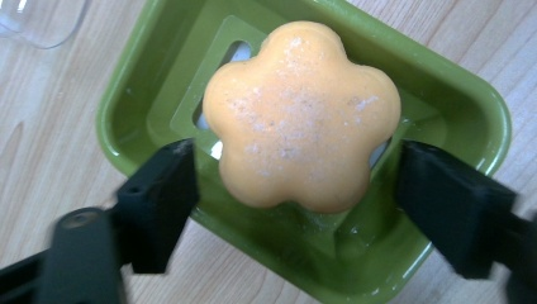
[request] The orange flower-shaped soap at column 302, row 117 — how wide is it in reality?
[reply] 2.1 in
[request] Need the farther of the orange flower-shaped soap at column 302, row 117 and the green dish at column 138, row 76 from the camera.
[reply] The green dish
